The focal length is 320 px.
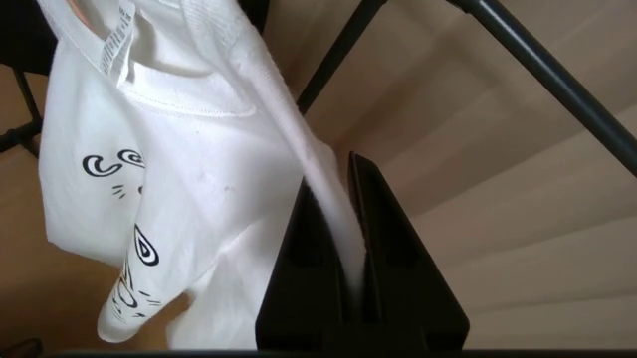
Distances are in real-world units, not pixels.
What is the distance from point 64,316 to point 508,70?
4.118 feet

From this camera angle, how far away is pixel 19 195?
998 mm

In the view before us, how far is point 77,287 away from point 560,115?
1.28m

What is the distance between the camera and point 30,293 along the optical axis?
91.4cm

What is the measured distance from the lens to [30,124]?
108.6cm

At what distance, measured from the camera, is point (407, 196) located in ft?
2.66

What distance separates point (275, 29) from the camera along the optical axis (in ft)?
2.37

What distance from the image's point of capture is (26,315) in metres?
0.89

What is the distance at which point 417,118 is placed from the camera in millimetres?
652

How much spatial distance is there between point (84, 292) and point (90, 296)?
0.02 m

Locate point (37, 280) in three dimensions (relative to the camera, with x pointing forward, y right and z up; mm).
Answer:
(932, -810, -296)

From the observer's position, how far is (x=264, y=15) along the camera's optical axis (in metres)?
0.71

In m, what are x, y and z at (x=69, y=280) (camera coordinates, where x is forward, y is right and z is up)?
(0.967, -0.743, -0.307)

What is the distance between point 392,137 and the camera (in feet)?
2.37

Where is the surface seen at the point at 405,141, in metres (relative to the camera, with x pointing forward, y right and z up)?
(0.707, 0.200, 0.084)

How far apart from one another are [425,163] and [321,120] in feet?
0.91
